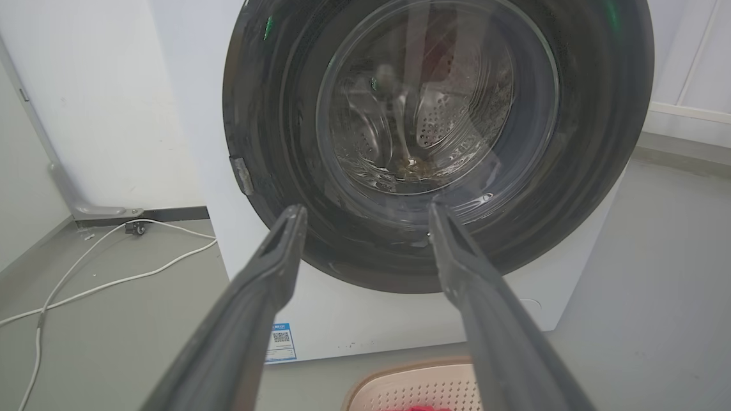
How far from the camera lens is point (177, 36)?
11.85 inches

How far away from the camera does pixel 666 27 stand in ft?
1.105

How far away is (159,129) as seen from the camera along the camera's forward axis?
36.76 inches

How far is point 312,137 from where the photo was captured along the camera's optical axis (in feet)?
1.230

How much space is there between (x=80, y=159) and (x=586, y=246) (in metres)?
1.351

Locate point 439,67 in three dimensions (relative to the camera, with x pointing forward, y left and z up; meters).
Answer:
(0.387, -0.095, 0.175)

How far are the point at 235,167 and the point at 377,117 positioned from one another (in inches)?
7.58

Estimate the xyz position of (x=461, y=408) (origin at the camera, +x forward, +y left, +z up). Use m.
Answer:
(0.518, -0.158, -0.338)

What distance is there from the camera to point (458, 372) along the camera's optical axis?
18.90 inches

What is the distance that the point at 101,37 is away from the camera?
78.2cm

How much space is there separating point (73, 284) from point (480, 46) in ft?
3.755

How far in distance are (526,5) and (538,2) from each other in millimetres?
11

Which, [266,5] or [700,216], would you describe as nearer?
[266,5]

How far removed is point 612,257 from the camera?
0.827 m

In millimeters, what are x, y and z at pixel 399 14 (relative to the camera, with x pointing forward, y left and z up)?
(325, -36, 206)

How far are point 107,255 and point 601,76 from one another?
1.263 metres

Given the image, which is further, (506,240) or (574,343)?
(574,343)

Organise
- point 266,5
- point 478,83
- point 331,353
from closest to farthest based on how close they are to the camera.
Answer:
point 266,5, point 478,83, point 331,353

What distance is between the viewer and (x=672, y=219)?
947 mm

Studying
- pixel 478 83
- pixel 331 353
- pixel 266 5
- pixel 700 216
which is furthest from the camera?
pixel 700 216

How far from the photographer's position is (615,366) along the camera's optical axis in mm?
588

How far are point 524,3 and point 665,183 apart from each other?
130.7cm

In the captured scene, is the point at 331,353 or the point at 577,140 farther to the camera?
the point at 331,353
